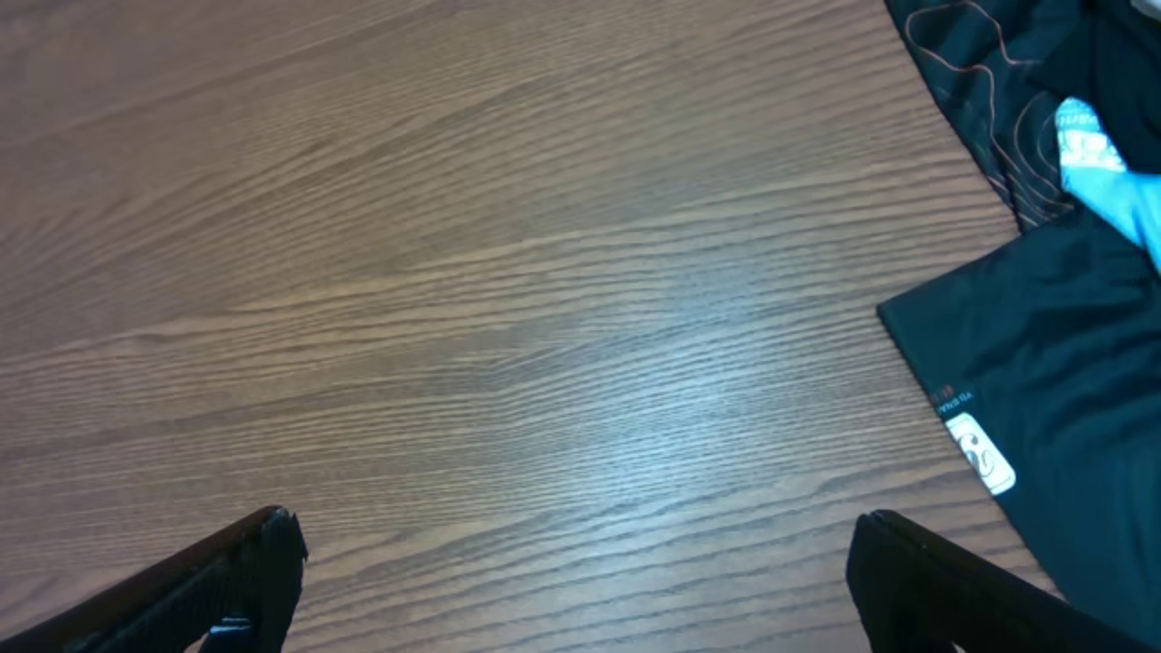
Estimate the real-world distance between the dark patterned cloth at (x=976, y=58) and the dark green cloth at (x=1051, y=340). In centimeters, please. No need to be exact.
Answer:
16
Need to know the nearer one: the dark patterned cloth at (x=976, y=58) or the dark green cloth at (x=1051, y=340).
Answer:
dark green cloth
